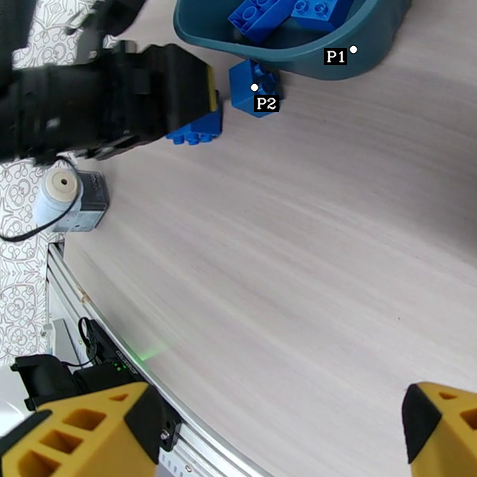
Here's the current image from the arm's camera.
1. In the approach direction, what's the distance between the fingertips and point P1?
Roughly 11.1 centimetres.
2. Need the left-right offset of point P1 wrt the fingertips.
Right: 3.0 centimetres.
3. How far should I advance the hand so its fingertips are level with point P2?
Roughly 16.5 centimetres.
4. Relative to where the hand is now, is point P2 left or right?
Left.
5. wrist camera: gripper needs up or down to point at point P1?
Up.
